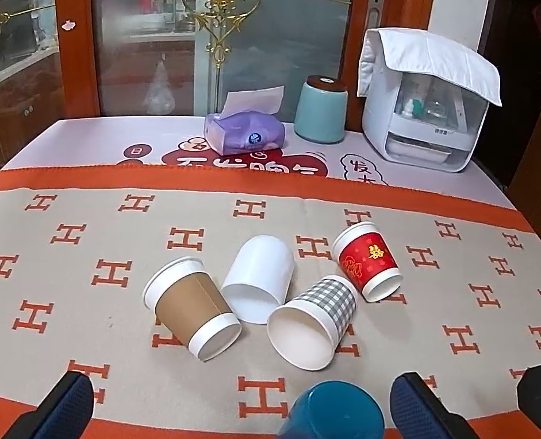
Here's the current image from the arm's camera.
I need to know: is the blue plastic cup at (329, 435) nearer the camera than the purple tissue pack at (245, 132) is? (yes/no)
yes

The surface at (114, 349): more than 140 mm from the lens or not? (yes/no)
yes

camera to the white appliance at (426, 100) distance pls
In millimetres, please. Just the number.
675

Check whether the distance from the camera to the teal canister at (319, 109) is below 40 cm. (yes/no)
no

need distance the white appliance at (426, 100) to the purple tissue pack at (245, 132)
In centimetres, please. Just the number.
38.9

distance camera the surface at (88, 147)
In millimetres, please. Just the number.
656

